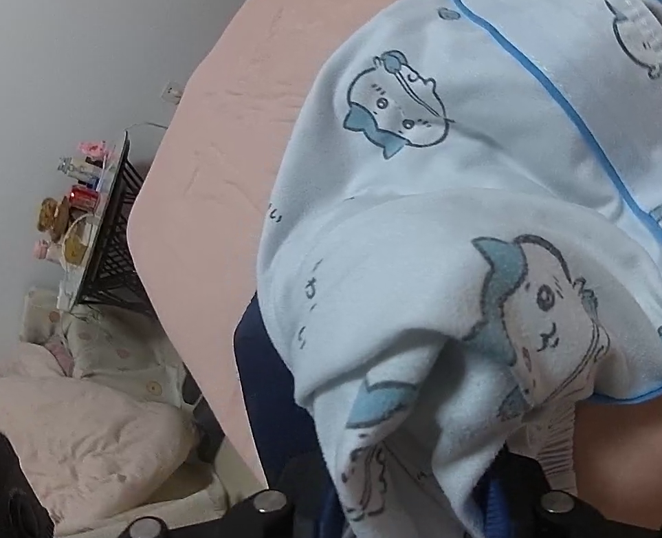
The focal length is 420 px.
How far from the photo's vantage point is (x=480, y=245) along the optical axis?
0.256 ft

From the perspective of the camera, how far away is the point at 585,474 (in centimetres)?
12.9

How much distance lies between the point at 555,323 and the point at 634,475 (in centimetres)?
9.7

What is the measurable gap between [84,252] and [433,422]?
163.7 centimetres

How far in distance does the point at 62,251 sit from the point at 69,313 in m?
0.327

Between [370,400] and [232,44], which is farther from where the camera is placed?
[232,44]

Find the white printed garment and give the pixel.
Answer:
(487, 190)

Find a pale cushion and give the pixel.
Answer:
(74, 431)

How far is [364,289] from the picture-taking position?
8.4 cm

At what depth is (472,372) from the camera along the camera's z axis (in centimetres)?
7.6

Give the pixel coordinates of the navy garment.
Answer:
(273, 402)

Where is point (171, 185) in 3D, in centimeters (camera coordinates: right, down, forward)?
(-23.5, -12.2, 58.0)

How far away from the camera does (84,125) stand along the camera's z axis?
168.9cm

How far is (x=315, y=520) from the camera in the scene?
0.231ft

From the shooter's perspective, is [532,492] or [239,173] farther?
[239,173]

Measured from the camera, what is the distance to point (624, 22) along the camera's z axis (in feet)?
0.276

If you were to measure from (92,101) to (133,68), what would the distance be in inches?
10.00

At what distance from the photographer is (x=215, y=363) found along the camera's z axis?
1.160 ft

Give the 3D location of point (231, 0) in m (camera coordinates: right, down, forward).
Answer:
(-0.619, -1.463, 1.947)
